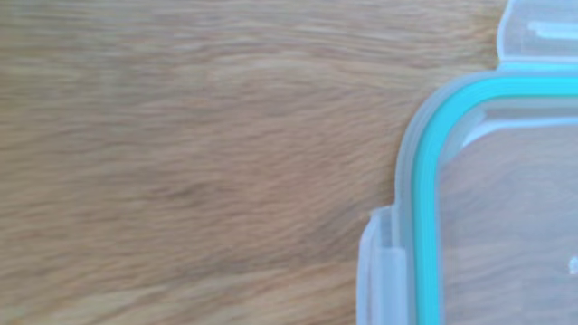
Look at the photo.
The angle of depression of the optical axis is 69°.
